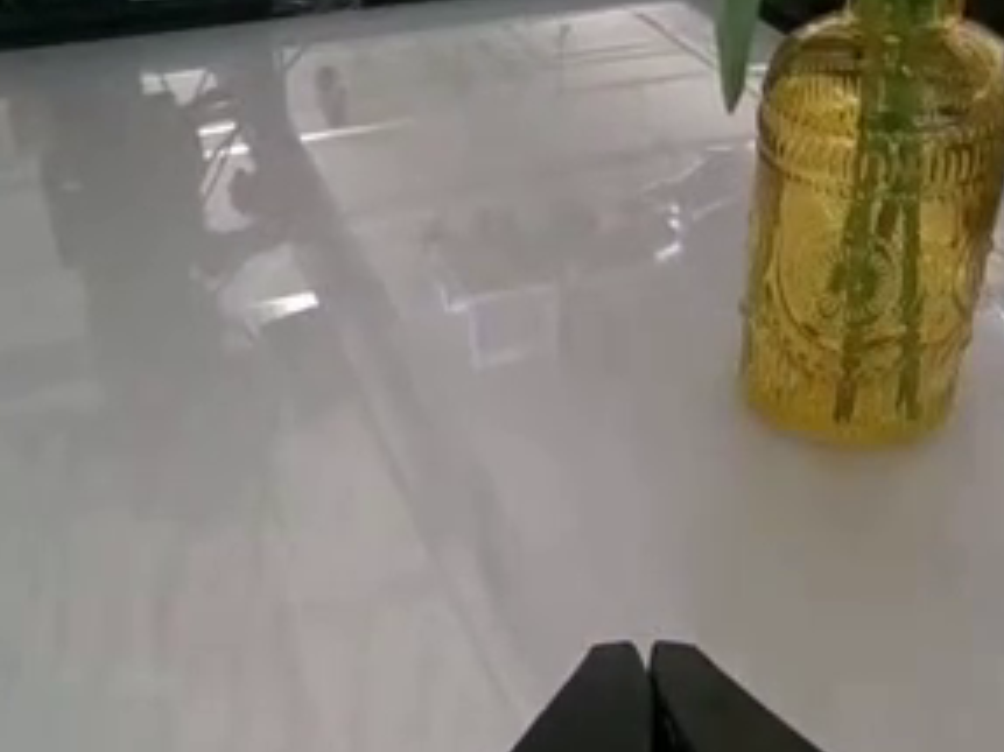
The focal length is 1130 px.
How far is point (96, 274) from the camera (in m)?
0.399
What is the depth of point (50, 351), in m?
0.359
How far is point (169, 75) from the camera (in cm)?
56.4
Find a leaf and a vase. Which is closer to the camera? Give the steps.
Leaf: pixel (739, 29), depth: about 29.4 cm
Vase: pixel (893, 82), depth: about 26.7 cm
Depths: 26.7 < 29.4
Closer to the camera: vase
